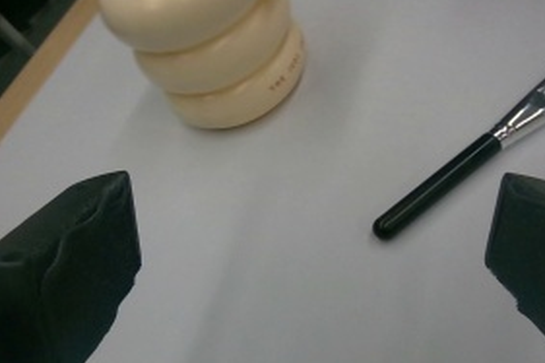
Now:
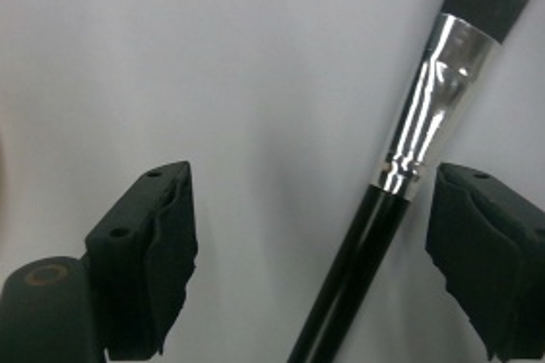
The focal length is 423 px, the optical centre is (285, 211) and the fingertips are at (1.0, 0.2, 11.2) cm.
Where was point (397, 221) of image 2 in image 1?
[487, 157]
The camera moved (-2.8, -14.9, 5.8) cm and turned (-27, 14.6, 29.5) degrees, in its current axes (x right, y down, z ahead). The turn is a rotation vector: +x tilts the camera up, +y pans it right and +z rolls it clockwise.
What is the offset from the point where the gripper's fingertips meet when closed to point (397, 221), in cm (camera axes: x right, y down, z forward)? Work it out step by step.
Match in image 1: (487, 157)
Lens distortion: small
With the camera's turn undone = (487, 157) rotated by (27, -14.6, -29.5) degrees = (286, -143)
Parallax in y = -143 - 221 = -364 px
Pixels from centre = -143 - 211 = -354 px
Depth = (focal length × move down - pixels from centre × move ahead) / parallax = (423 × (-14.9) - (-354) × 5.8) / (-364) = (-6302.7 - (-2053.2)) / (-364) = -4249.5 / (-364) = 11.7 cm
Right of the camera = (x - centre x) × depth / focal length = (397 - 285) × 11.7 / 423 = 3.1 cm
Down from the camera = (y - centre y) × depth / focal length = (221 - 211) × 11.7 / 423 = 0.3 cm
From the fingertips = (right, down, depth) - fingertips = (3.1, 0.3, 11.7) - (1.0, 0.2, 11.2) = (2.1, 0.1, 0.5) cm
Is that point where the fingertips would close? maybe
